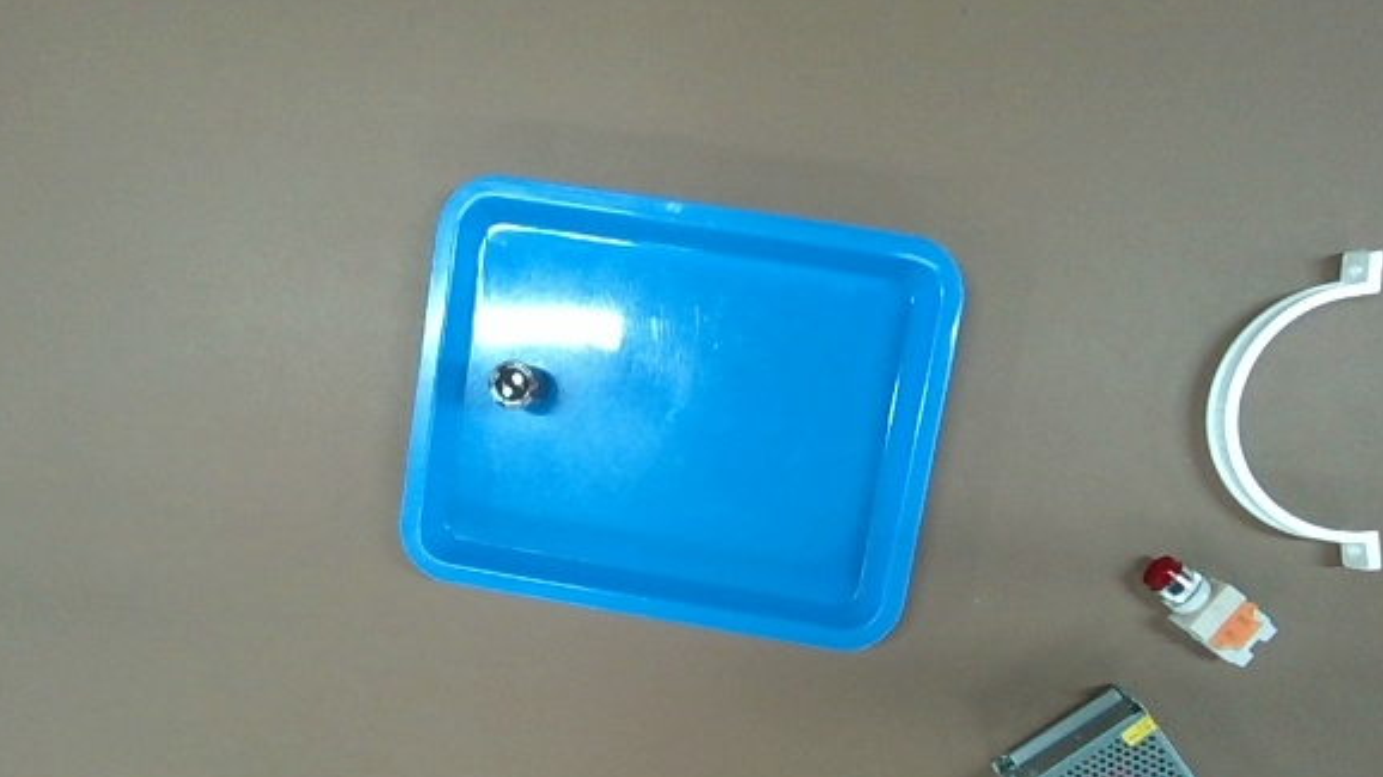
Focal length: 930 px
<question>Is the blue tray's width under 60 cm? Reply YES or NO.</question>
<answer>YES</answer>
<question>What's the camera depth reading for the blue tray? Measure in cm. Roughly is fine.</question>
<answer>62 cm</answer>
